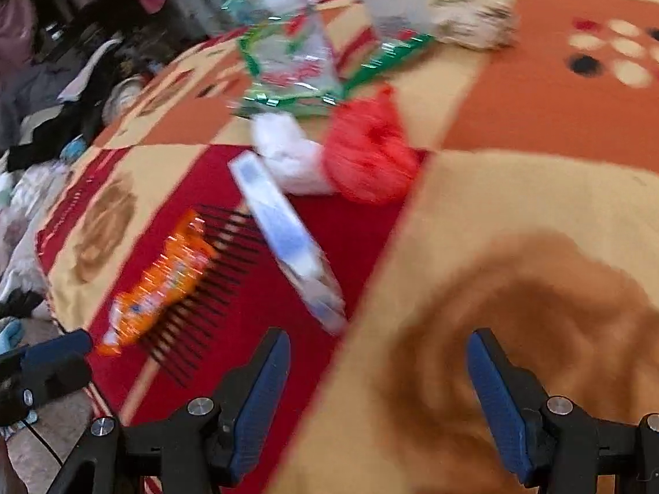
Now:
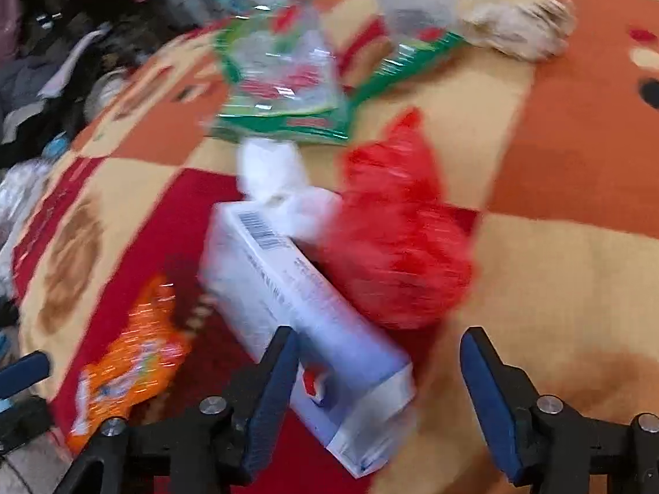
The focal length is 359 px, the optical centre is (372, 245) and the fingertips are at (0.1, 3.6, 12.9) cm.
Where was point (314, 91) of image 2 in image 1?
[317, 79]
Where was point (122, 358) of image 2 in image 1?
[154, 281]
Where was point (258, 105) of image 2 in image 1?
[274, 91]
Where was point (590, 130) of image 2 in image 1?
[524, 93]
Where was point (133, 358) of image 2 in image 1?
[165, 278]
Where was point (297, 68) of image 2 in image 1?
[304, 63]
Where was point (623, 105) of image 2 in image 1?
[557, 75]
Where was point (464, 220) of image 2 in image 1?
[419, 153]
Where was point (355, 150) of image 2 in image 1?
[342, 106]
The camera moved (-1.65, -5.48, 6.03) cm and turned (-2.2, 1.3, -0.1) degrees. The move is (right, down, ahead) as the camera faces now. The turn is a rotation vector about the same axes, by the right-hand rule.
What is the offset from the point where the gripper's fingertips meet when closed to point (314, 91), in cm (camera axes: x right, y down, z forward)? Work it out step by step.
Same point in image 1: (317, 79)
Lens distortion: too large to triangulate
Depth ≈ 22.5 cm
Right of the camera ≈ -4.0 cm
Down from the camera ≈ -10.5 cm
From the fingertips = (right, down, depth) − fingertips = (-4.0, -10.5, 22.5) − (0.1, 3.6, 12.9) = (-4.1, -14.1, 9.6) cm
Is that point where the fingertips would close? no
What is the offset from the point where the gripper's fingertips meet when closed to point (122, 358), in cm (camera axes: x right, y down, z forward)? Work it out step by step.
Same point in image 1: (154, 281)
Lens distortion: too large to triangulate
Depth ≈ 18.2 cm
Right of the camera ≈ -16.2 cm
Down from the camera ≈ 7.3 cm
From the fingertips = (right, down, depth) − fingertips = (-16.2, 7.3, 18.2) − (0.1, 3.6, 12.9) = (-16.3, 3.7, 5.3) cm
Is that point where the fingertips would close? no
